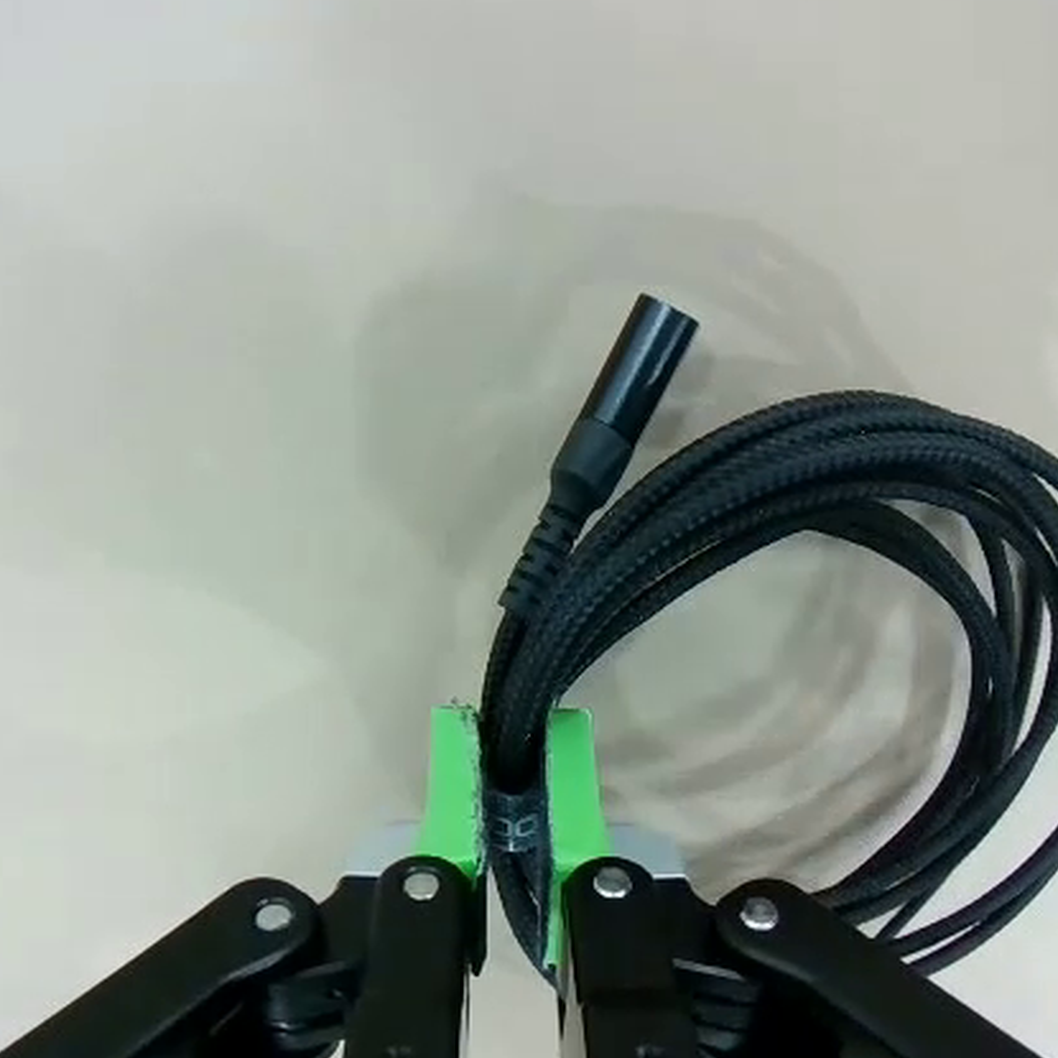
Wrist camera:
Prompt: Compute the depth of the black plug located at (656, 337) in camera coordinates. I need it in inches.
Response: Roughly 5.2 in from the viewpoint.

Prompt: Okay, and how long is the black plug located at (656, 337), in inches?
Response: I'd guess 2.0 in.

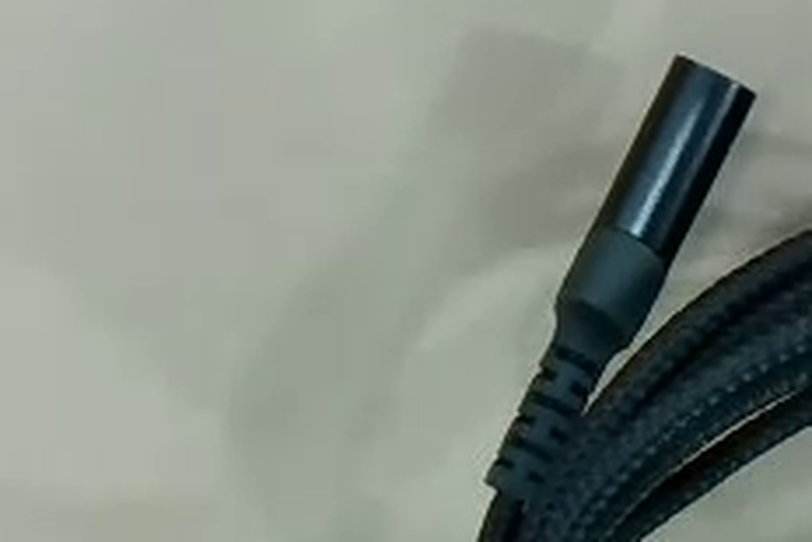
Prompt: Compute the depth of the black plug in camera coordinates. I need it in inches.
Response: Roughly 5.2 in from the viewpoint.

